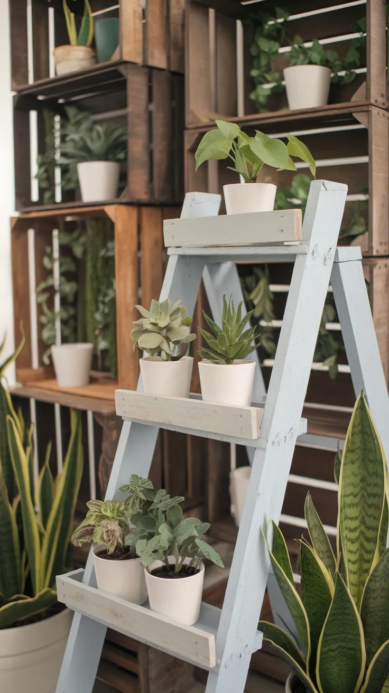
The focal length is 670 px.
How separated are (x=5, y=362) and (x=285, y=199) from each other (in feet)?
2.94

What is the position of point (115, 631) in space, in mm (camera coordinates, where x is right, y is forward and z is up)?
(-226, 1931, -817)

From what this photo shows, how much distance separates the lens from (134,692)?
5.96 ft

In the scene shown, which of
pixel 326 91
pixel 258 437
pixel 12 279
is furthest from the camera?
pixel 12 279

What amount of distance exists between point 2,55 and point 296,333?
78.8 inches

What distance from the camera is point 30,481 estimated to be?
184 centimetres

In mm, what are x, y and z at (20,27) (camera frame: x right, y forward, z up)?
(-563, 2188, 1034)

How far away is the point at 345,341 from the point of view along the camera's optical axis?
4.54 feet

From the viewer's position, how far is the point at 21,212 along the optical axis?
2.21 m

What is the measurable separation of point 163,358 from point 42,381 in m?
1.10

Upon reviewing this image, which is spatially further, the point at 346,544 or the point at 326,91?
the point at 326,91

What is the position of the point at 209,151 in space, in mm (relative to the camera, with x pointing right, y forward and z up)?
(28, 1285, 371)

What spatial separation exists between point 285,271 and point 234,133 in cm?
75

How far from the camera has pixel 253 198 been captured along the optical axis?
127 centimetres

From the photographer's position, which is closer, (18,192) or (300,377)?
(300,377)

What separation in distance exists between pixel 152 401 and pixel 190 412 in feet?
0.33

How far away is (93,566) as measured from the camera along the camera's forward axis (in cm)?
137

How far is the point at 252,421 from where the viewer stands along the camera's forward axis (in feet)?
3.76

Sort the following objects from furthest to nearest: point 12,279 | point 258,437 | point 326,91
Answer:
1. point 12,279
2. point 326,91
3. point 258,437

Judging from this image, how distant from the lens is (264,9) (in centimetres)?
192

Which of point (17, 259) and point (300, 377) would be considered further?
point (17, 259)

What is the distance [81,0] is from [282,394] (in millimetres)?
1709

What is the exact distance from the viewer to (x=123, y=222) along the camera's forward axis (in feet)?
6.19
